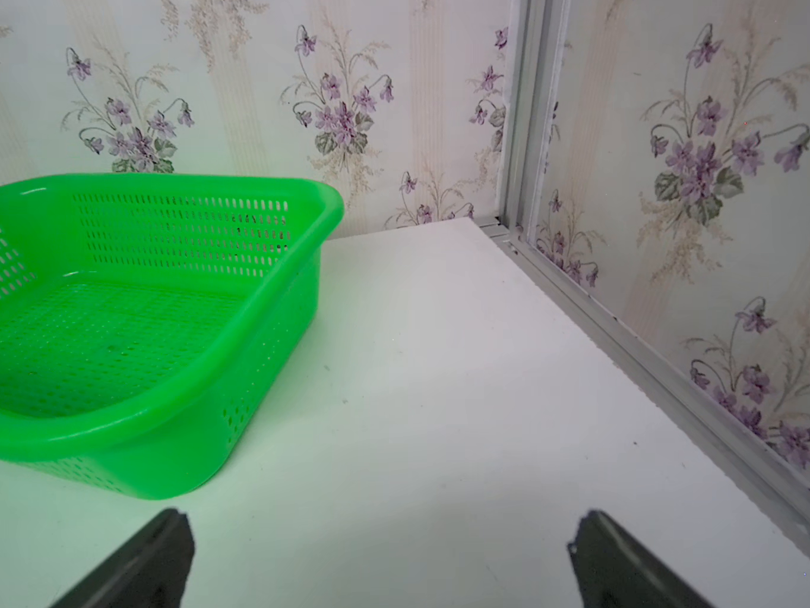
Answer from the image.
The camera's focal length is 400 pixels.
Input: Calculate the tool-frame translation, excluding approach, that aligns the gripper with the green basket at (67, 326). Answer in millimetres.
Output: The in-plane displacement from the gripper axis to the green basket at (67, 326) amounts to 285 mm left and 94 mm down.
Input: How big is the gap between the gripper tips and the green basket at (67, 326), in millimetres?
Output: The Euclidean distance from the gripper fingertips to the green basket is 393 mm.
